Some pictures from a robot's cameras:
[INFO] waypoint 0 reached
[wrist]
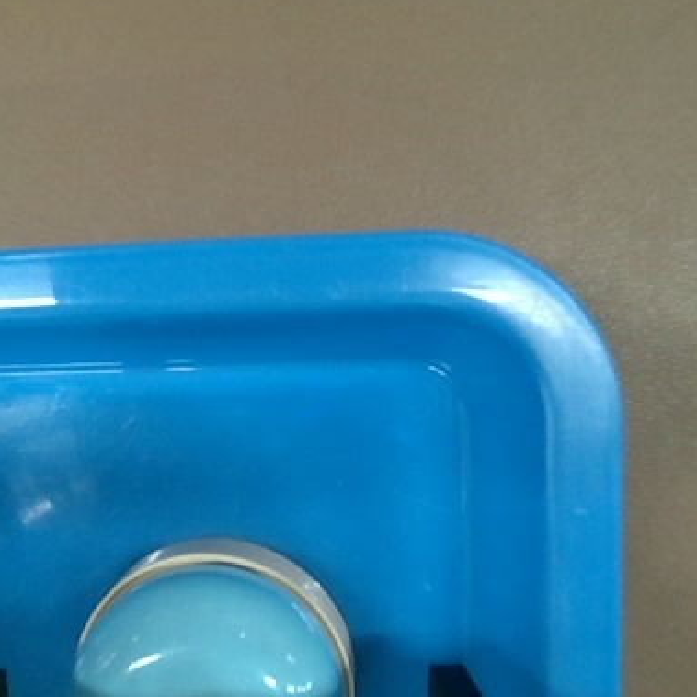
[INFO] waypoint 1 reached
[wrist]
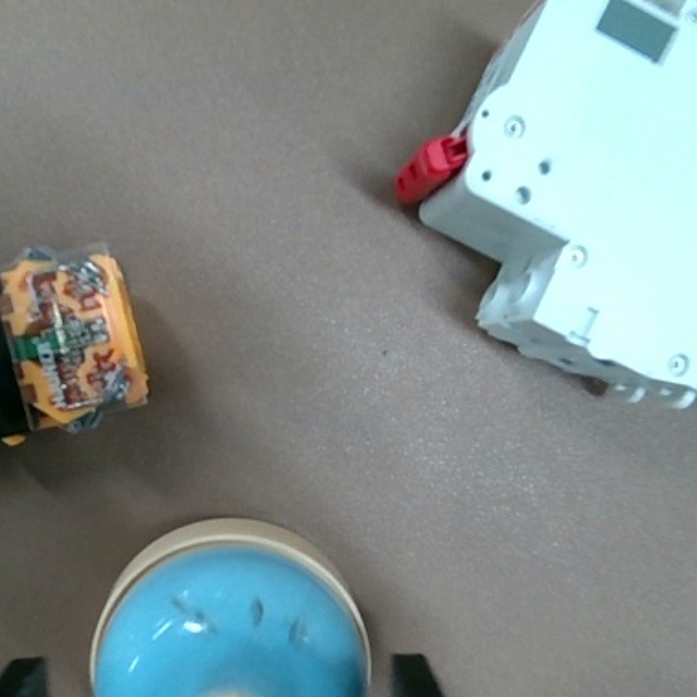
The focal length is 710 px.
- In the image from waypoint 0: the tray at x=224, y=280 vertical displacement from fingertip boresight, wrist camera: Up: 3.5 in.
